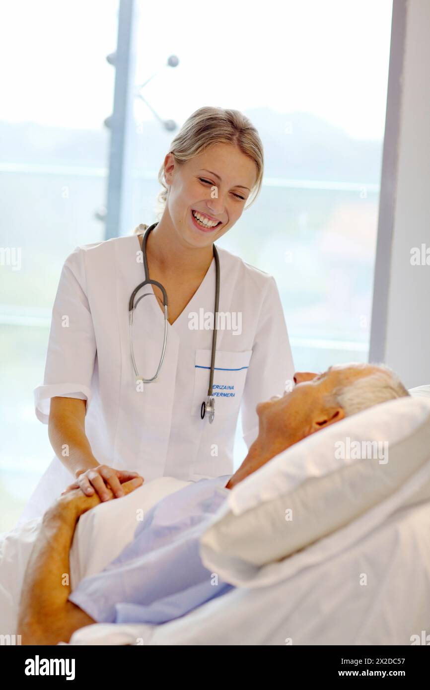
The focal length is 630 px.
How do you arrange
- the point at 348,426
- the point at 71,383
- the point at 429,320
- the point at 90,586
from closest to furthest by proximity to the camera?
the point at 348,426
the point at 90,586
the point at 71,383
the point at 429,320

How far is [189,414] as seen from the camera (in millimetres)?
1655

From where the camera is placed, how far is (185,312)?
1.68 meters

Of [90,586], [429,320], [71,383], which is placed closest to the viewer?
[90,586]

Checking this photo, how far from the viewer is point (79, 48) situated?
2.77m

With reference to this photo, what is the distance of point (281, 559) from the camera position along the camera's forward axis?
85 cm

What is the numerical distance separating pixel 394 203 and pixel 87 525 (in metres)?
1.96

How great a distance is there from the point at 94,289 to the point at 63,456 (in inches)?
17.3

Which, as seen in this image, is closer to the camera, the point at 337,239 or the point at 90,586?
the point at 90,586

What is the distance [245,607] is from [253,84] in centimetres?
242

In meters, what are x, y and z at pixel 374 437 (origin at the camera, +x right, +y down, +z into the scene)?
(0.20, 0.12, 0.80)

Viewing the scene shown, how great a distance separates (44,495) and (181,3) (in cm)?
216

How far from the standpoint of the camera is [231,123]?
5.27ft

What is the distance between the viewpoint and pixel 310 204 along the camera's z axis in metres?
2.80

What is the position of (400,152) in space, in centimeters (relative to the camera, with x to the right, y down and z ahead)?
(75, -78, 257)

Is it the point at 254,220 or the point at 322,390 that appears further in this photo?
the point at 254,220

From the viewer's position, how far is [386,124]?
8.39 ft

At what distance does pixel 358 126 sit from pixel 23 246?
158 centimetres

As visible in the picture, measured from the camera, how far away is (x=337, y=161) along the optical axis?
108 inches

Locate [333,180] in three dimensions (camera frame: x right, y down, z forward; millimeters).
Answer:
(521, -721, 2773)

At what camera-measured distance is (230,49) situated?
2.72 meters

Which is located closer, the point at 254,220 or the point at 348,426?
the point at 348,426

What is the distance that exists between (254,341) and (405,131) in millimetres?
1327
